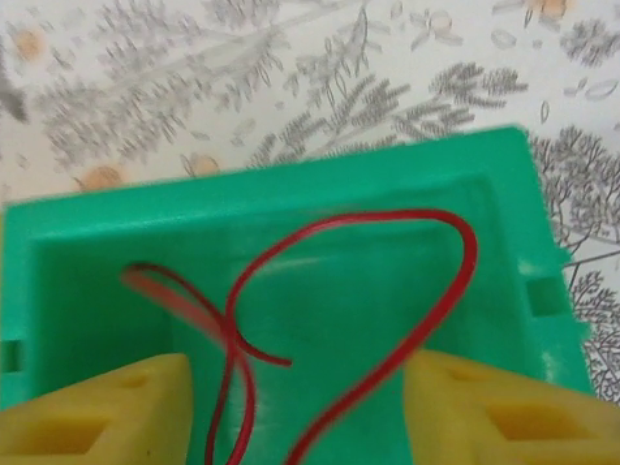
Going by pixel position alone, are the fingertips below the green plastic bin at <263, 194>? yes
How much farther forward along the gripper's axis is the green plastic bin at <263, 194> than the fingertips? 0.029 m
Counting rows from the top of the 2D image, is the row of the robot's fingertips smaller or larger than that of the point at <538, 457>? smaller
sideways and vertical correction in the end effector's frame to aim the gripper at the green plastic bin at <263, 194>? left: 0.007 m, up: 0.023 m
